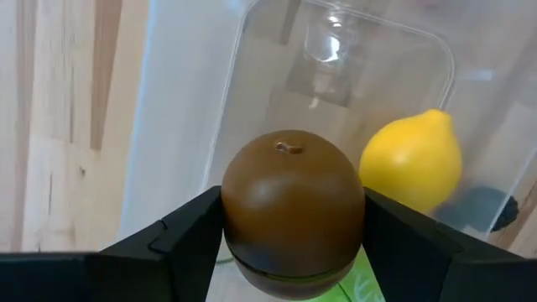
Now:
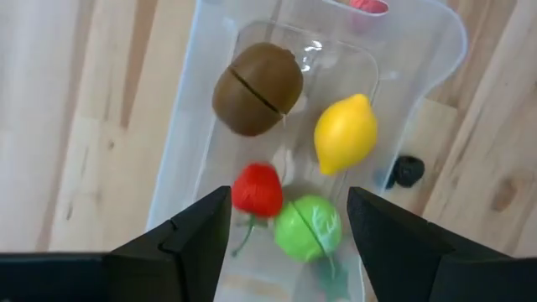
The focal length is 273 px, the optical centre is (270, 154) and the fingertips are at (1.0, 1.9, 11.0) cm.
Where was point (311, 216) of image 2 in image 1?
[353, 287]
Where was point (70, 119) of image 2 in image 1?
[27, 138]
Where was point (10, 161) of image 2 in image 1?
out of view
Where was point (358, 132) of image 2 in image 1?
[434, 168]
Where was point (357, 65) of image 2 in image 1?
[423, 56]
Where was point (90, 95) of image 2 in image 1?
[47, 108]
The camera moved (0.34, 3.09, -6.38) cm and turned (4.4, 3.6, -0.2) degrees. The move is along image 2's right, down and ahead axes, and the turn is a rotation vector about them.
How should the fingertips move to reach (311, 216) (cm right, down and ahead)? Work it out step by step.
Same point in image 1: (353, 287)
Lens distortion: small
Corrected for the turn = (353, 287) rotated by (-4.4, -3.6, 0.2) degrees = (337, 312)
Disparity in y = 312 − 216 = 96 px
Pixels from centre = 312 − 154 = 158 px
Depth = (focal length × move down − pixels from centre × move ahead) ÷ disparity = (273 × 3.09 − 158 × (-6.38)) ÷ 96 = (843.57 − (-1008.04)) ÷ 96 = 1851.61 ÷ 96 = 19.3 cm
Right of the camera = (x − centre x) × depth ÷ focal length = (311 − 270) × 19.3 ÷ 273 = 2.9 cm
Down from the camera = (y − centre y) × depth ÷ focal length = (216 − 154) × 19.3 ÷ 273 = 4.4 cm
Offset = (right, down, depth) − fingertips = (2.9, 4.4, 19.3) − (1.0, 1.9, 11.0) = (1.9, 2.5, 8.3) cm
Between the fingers? no
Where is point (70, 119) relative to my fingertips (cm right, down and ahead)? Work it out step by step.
Same point in image 1: (27, 138)
Lens distortion: small
Corrected for the turn = (27, 138) rotated by (-4.4, -3.6, 0.2) degrees = (-5, 158)
Disparity in x = -5 − 70 = -75 px
Pixels from centre = -5 − 270 = -275 px
Depth = (focal length × move right − pixels from centre × move ahead) ÷ disparity = (273 × 0.34 − (-275) × (-6.38)) ÷ (-75) = (92.82 − 1754.5) ÷ (-75) = -1661.68 ÷ (-75) = 22.2 cm
Right of the camera ≈ -16.5 cm
Down from the camera ≈ -2.9 cm
Offset = (right, down, depth) − fingertips = (-16.5, -2.9, 22.2) − (1.0, 1.9, 11.0) = (-17.5, -4.8, 11.2) cm
Between the fingers? no
